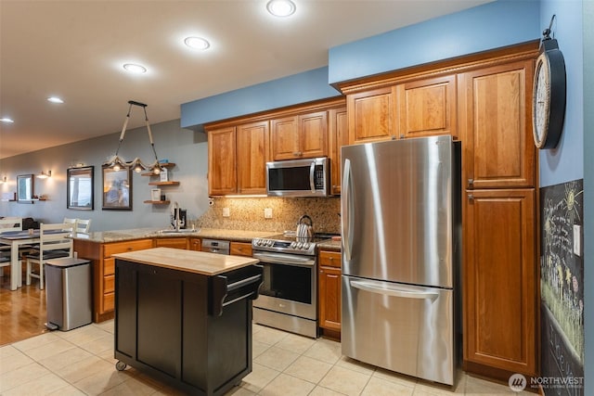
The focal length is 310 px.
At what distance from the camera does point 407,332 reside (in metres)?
2.23

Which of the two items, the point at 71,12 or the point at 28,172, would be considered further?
the point at 28,172

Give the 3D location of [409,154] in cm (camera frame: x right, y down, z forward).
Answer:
(82, -32, 223)

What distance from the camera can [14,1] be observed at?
2.04 metres

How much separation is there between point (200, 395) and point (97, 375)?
1.01m

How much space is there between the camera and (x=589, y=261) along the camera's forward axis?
1212 mm

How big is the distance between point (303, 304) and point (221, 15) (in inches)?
101

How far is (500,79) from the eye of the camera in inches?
84.8

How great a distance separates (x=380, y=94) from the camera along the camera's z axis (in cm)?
258

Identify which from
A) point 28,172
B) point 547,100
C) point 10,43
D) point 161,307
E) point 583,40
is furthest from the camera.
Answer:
point 28,172

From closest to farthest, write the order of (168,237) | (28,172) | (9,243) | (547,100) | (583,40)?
1. (583,40)
2. (547,100)
3. (168,237)
4. (9,243)
5. (28,172)

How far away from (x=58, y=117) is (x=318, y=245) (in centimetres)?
479

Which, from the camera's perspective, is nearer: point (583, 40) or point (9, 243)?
point (583, 40)

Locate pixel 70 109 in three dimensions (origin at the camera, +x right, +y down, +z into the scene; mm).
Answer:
(-3306, -1284, 4477)

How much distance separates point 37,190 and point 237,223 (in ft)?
22.2

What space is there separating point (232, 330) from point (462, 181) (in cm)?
195

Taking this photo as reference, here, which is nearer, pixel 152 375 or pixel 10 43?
pixel 152 375

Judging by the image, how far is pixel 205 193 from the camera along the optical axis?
4.64 meters

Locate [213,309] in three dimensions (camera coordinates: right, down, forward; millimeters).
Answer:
(-501, 664, 1833)

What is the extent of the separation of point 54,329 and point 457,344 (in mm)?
3784

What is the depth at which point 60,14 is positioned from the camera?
2.20 m

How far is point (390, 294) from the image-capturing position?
2279 mm

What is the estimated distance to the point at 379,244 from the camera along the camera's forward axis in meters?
2.34
